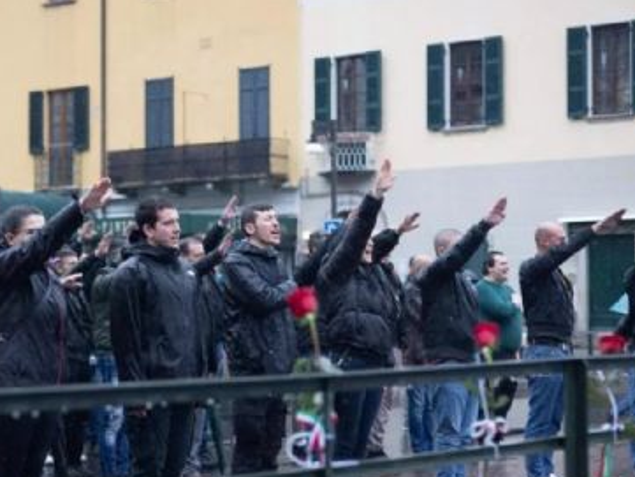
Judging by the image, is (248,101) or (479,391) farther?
(248,101)

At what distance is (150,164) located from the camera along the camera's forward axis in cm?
3697

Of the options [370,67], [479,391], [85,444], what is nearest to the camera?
[479,391]

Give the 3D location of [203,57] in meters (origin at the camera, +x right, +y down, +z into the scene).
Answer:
(-2.38, -3.78, 36.57)

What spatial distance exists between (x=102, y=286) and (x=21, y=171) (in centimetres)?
2754

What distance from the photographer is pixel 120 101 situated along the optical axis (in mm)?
37871

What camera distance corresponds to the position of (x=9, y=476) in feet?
21.5

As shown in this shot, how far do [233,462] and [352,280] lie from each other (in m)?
2.52

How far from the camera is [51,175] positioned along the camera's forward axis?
127 feet

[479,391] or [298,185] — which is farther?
[298,185]

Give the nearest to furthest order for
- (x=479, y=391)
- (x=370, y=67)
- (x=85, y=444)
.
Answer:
(x=479, y=391), (x=85, y=444), (x=370, y=67)

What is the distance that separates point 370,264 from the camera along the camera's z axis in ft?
33.4

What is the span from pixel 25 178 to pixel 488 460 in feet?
109

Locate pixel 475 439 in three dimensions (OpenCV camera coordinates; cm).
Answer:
(63, 79, 699)

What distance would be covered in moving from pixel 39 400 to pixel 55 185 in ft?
112

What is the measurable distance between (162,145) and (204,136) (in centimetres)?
111

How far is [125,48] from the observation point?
1487 inches

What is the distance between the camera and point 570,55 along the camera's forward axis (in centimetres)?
3164

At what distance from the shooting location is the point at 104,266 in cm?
1411

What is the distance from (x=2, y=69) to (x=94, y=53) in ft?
9.09

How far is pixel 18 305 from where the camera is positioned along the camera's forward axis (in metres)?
7.94

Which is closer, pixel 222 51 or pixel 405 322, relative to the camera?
pixel 405 322

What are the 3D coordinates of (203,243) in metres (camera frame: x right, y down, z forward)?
(-0.89, 0.04, 13.68)
